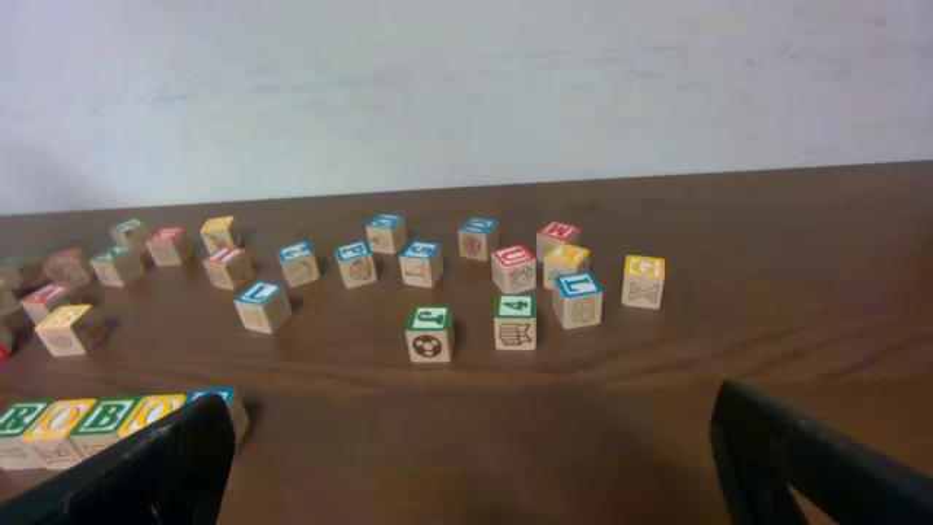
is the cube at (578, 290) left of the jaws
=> no
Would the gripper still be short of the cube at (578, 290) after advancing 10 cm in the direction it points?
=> yes
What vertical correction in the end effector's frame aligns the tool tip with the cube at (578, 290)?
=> 9.9 cm down
